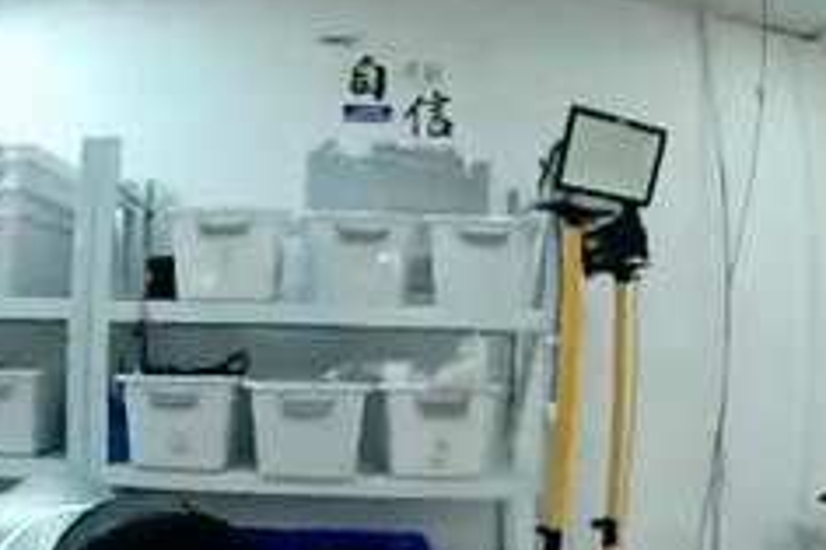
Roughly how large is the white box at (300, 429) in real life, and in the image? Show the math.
Actual size ~ 25.6 cm
Endpoints: (252, 428), (360, 432)
Apparent size = sqrt((360 - 252)**2 + (432 - 428)**2) = 108 px
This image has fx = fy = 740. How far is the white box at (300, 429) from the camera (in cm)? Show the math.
Depth = focal length * actual size / apparent size = 740 * 25.6 / 108 = 175.4 cm
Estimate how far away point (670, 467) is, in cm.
234.7
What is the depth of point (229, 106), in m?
2.321
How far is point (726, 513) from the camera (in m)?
2.370
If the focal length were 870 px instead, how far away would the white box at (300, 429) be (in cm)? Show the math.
Depth = focal length * actual size / apparent size = 870 * 25.6 / 108 = 206.2 cm
